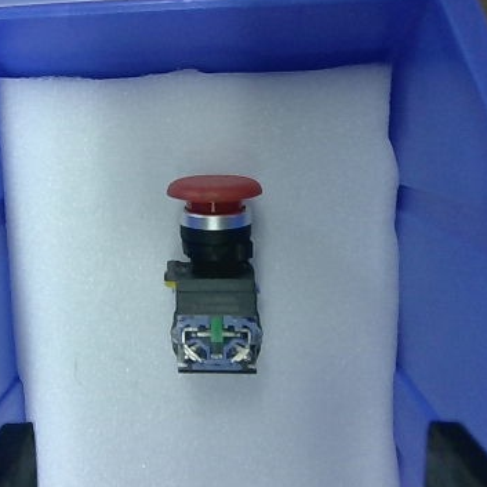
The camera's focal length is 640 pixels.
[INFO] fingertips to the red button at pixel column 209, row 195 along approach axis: 8.9 cm.
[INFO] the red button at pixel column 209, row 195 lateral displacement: 0.5 cm to the left.
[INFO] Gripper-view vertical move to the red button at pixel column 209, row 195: Up.
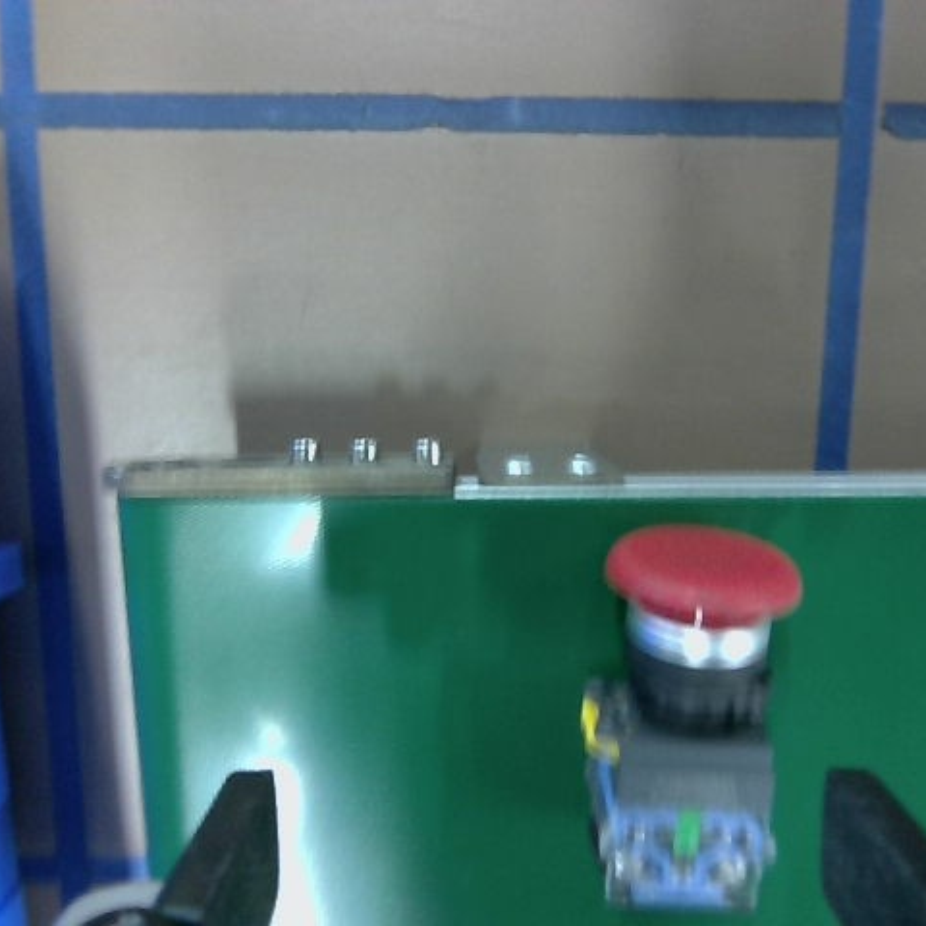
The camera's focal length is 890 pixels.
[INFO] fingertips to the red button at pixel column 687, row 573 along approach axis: 4.3 cm.
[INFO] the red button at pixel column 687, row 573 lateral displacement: 3.1 cm to the right.
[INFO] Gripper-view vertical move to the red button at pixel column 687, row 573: Up.
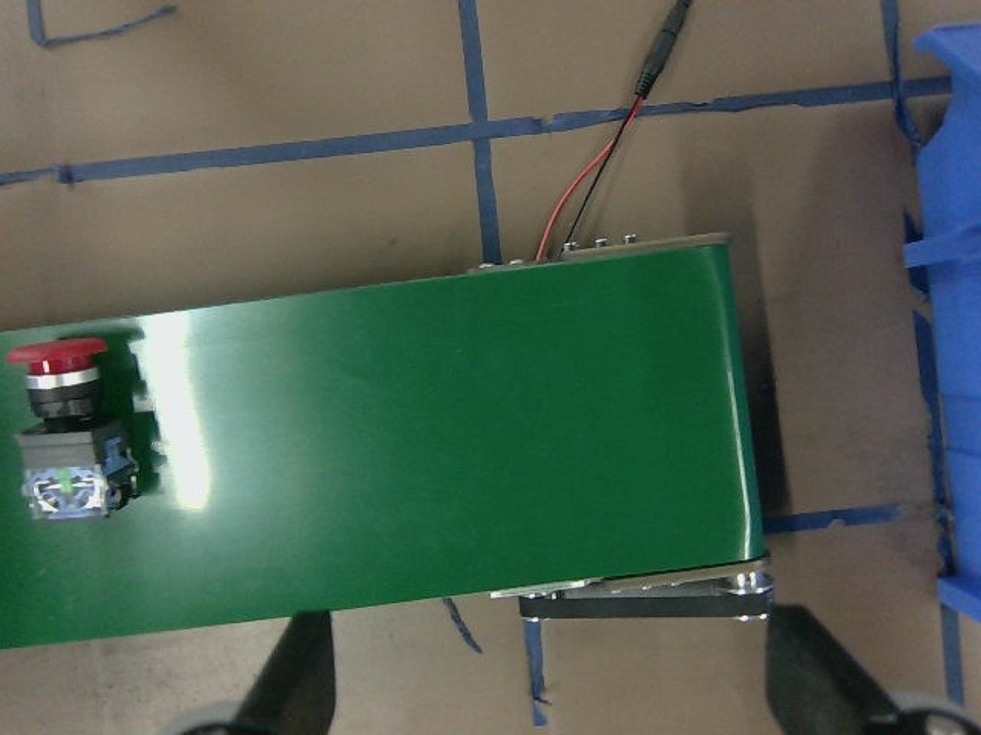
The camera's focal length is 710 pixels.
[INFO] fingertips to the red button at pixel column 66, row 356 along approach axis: 17.2 cm.
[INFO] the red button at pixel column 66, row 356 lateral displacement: 20.8 cm to the left.
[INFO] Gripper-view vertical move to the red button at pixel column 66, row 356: Up.
